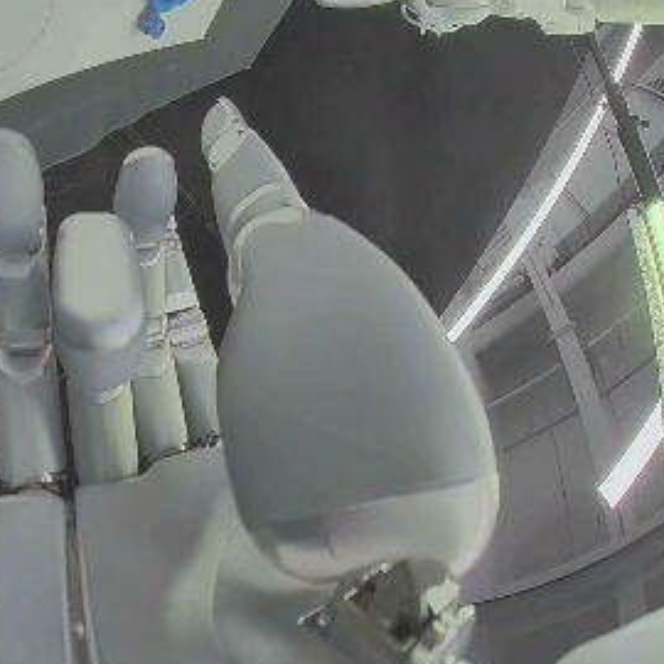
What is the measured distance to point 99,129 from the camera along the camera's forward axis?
0.27 meters

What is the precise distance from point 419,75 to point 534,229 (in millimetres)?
1411

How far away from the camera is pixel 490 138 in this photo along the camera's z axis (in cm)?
109.5

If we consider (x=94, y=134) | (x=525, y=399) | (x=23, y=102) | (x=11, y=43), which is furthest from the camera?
(x=525, y=399)

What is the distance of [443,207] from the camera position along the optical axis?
1.20m

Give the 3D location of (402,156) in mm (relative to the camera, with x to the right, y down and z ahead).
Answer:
(265, -482, 1105)

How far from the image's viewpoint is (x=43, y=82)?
0.451 ft

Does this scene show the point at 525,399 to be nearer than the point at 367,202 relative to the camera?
No

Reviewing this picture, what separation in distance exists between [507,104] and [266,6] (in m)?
0.98

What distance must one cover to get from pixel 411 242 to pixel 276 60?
72.7 cm

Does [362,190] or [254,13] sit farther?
[362,190]

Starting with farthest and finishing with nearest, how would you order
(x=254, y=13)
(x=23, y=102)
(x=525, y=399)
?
(x=525, y=399) → (x=254, y=13) → (x=23, y=102)

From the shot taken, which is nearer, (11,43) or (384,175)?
(11,43)

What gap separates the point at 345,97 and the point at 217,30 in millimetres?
716

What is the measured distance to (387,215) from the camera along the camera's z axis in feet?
3.95

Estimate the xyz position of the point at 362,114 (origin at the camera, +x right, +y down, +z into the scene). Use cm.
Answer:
(12.7, -58.0, 103.0)

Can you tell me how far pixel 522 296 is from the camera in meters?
2.46

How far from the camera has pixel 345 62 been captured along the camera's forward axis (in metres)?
0.94

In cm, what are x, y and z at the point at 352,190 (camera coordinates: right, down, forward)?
(8.5, -40.1, 115.2)

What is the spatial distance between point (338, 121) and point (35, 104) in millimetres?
1018

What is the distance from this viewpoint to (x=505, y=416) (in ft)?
7.30

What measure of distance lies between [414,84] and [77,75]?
1.08m

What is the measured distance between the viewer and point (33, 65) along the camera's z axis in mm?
119
